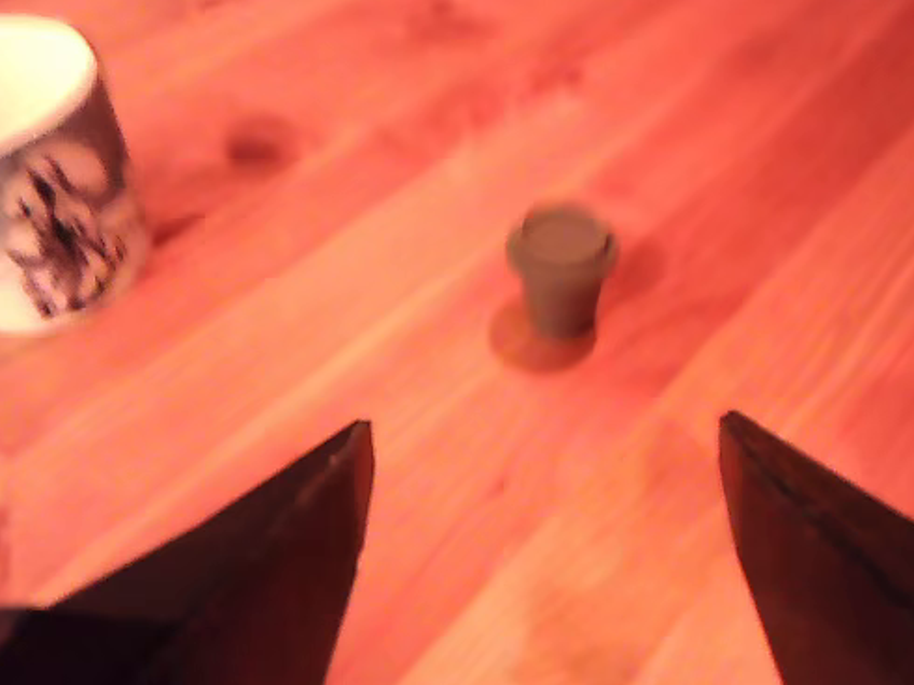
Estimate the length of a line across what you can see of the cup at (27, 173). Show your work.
Physical size ≈ 10.9 cm
Edges: (25, 15), (31, 332)
Apparent size = √((31 − 25)² + (332 − 15)²) = 317 px
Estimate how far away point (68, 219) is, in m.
0.27
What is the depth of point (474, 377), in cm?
27.7
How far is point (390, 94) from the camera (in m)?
0.39
